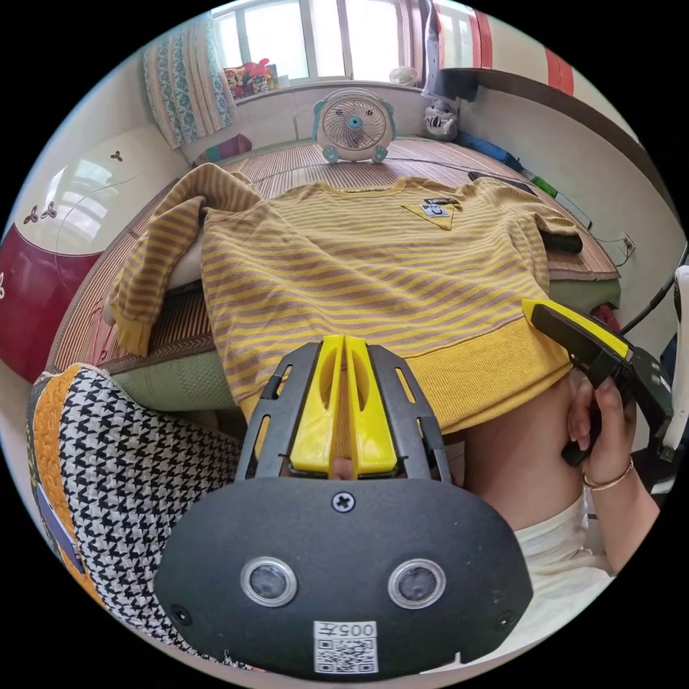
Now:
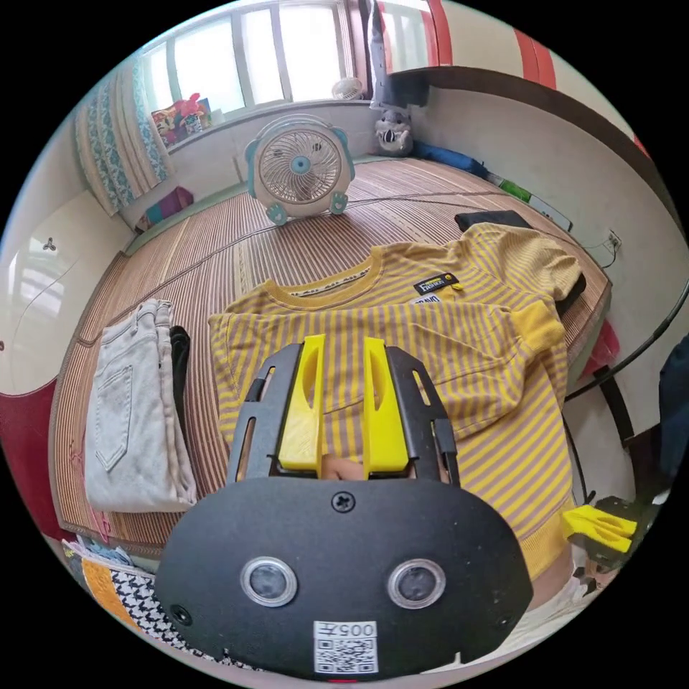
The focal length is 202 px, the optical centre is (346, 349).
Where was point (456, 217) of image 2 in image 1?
[469, 173]
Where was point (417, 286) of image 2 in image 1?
[426, 200]
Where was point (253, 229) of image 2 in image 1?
[309, 163]
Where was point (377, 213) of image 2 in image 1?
[410, 167]
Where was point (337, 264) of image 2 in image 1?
[371, 184]
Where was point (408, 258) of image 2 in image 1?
[424, 187]
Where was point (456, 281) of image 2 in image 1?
[458, 203]
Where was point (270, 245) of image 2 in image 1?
[323, 172]
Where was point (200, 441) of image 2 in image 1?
hidden
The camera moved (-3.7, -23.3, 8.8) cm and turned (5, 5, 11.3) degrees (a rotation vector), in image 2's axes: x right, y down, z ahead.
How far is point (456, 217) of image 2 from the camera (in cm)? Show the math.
In image 1: (469, 173)
Lens distortion: too large to triangulate
Depth by eye ≈ 37.4 cm
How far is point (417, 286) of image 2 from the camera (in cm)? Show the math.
In image 1: (426, 200)
Lens distortion: too large to triangulate
Depth by eye ≈ 33.0 cm
